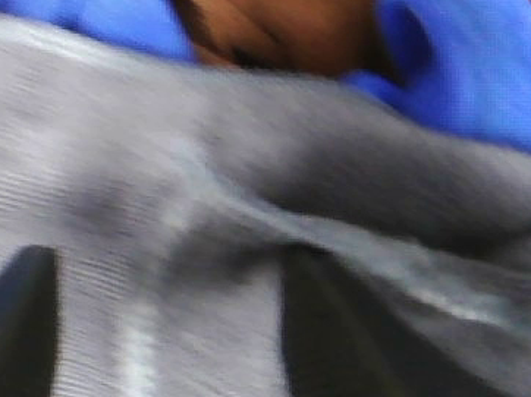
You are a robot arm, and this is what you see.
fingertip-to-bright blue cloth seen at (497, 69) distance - 87 millimetres.
